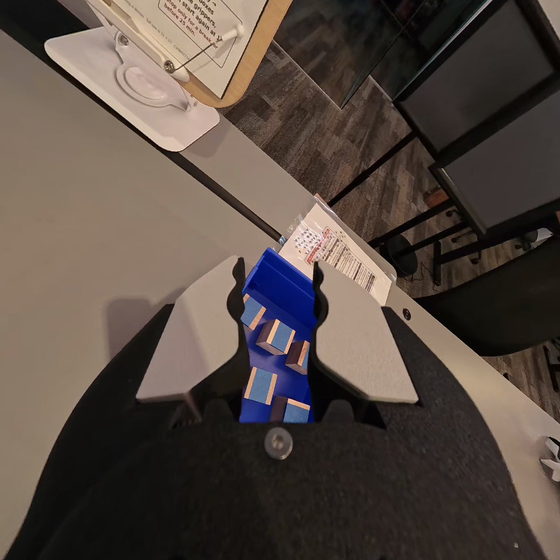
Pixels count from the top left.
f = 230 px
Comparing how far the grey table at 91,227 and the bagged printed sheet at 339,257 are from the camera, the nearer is the grey table.
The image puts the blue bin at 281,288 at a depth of 366 mm.
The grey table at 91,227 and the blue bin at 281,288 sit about 269 mm from each other.
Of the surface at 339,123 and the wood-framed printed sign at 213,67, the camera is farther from the surface at 339,123.
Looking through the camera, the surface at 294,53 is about 2234 mm away.
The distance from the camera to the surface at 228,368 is 68 mm.
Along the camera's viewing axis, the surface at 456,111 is 692 mm out.
